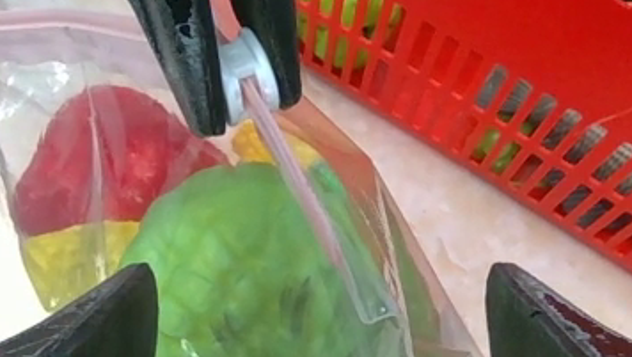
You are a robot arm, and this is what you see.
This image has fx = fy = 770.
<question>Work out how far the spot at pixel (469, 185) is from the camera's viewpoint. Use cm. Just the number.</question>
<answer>49.4</answer>
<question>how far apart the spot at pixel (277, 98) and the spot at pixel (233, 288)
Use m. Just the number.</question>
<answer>0.055</answer>
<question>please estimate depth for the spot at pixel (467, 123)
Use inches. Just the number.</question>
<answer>18.1</answer>
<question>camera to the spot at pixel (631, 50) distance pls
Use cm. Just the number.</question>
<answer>34.3</answer>
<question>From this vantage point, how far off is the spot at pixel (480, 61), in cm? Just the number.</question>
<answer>41.6</answer>
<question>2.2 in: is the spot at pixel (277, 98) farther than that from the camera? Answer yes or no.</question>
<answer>Yes</answer>
